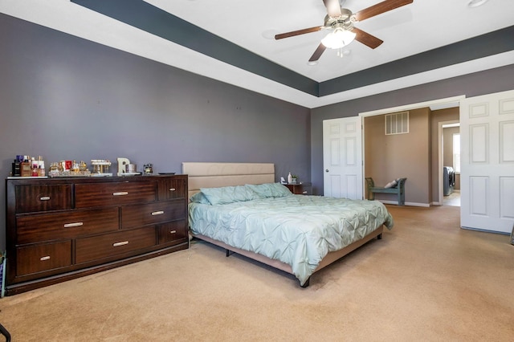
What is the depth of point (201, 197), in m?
3.703
